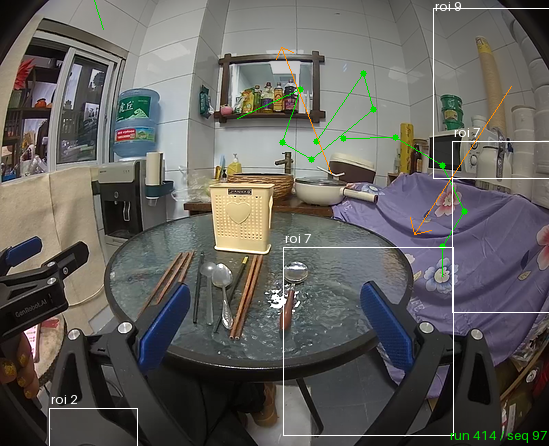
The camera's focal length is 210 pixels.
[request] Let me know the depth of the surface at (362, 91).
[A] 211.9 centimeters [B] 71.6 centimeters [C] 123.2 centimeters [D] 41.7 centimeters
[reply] C
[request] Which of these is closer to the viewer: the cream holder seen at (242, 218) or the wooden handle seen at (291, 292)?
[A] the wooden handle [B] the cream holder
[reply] A
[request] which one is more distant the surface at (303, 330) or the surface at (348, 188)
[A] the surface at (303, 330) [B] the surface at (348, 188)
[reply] B
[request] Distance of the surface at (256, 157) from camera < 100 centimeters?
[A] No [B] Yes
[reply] A
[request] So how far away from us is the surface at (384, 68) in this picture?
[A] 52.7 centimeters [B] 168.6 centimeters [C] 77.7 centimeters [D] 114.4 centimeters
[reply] D
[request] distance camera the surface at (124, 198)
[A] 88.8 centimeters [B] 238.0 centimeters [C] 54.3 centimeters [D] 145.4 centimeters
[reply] A
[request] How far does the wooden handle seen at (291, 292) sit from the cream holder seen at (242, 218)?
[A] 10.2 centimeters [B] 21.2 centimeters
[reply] B
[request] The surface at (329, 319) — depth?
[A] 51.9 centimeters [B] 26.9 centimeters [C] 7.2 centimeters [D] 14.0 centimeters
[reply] B
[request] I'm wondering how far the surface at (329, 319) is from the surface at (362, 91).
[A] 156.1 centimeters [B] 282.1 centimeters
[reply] A
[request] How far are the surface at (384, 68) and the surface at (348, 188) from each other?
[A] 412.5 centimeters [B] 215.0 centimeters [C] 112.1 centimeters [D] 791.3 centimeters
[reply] C
